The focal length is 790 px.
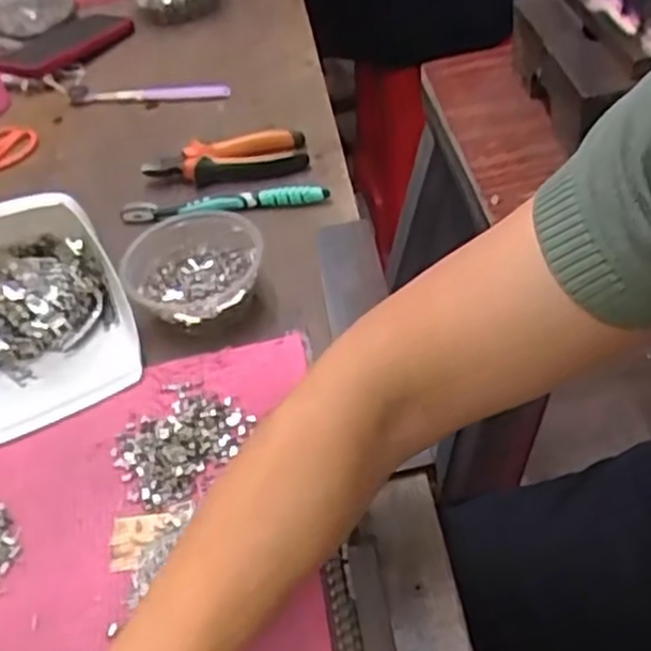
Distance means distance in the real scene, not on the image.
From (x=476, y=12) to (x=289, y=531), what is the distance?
1.274m

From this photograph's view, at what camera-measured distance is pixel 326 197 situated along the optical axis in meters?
0.696

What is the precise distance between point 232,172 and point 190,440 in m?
0.310

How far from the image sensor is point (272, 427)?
1.260 feet

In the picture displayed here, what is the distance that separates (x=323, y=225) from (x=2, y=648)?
0.391 m

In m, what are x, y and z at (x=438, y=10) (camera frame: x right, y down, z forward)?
(0.201, -0.559, 1.381)

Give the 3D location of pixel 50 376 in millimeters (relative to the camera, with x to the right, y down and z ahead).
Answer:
(-201, 37, 582)

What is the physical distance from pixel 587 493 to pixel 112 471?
13.66 inches

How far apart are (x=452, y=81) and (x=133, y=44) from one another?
0.394m

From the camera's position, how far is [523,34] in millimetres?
793

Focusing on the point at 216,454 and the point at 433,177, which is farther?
the point at 433,177

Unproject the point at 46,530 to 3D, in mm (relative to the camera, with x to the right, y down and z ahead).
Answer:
(-173, 127, 495)

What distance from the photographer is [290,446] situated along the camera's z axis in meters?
0.374

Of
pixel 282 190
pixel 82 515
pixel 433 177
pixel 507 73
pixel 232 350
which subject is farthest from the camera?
pixel 433 177

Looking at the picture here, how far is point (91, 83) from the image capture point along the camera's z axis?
2.919 feet

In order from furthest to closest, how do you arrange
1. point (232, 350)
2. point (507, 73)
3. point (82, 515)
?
point (507, 73), point (232, 350), point (82, 515)

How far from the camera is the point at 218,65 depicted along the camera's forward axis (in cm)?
89.1

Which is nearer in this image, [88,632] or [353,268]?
[88,632]

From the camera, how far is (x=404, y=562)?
46.1 centimetres

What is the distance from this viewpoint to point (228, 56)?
90.8 cm

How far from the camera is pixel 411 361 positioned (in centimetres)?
37.6

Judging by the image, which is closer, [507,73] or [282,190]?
[282,190]

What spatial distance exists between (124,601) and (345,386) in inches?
7.66
